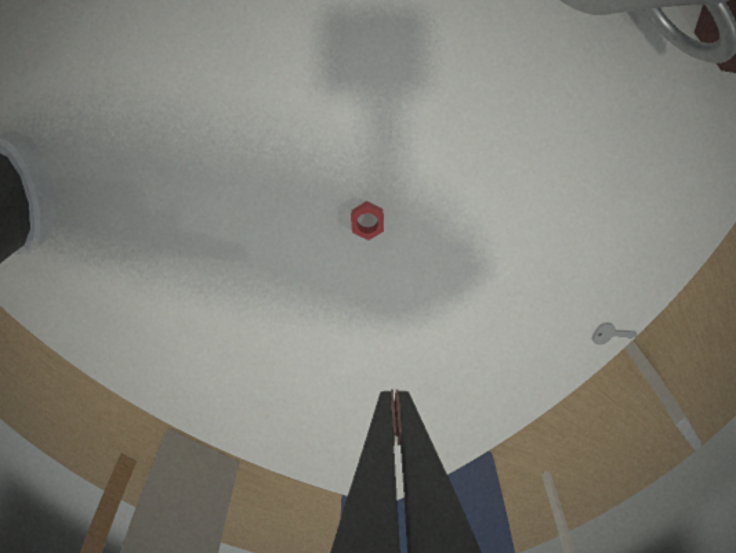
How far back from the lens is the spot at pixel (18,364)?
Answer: Maybe 145.7 cm.
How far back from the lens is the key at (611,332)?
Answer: Maybe 21.5 cm.
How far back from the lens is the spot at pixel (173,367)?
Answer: Maybe 23.7 cm.
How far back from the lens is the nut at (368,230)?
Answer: Maybe 17.5 cm.
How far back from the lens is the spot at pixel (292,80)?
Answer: Maybe 14.0 cm.
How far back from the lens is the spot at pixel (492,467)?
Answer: Maybe 157.5 cm.
